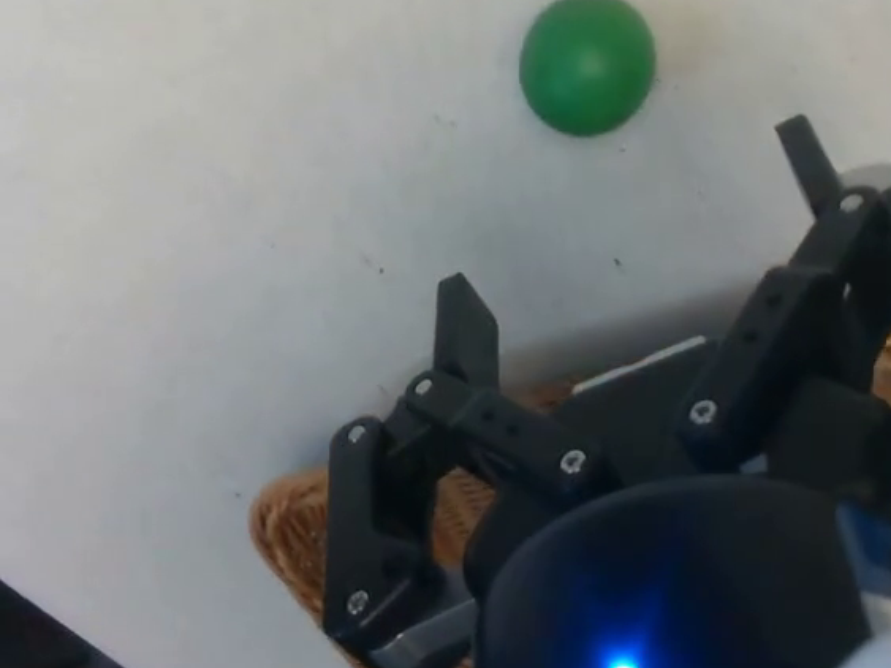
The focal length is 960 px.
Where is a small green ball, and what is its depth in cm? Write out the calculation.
Position in the image: (589, 48)
Edges: (521, 64), (654, 64)
Apparent size = 654 − 521 = 133 px
Physical size ≈ 4.0 cm
Depth = focal length × physical size / apparent size = 960 × 4.0 / 133 = 28.9 cm
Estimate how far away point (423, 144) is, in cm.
35.3
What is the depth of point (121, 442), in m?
0.478
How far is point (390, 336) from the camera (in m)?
0.413
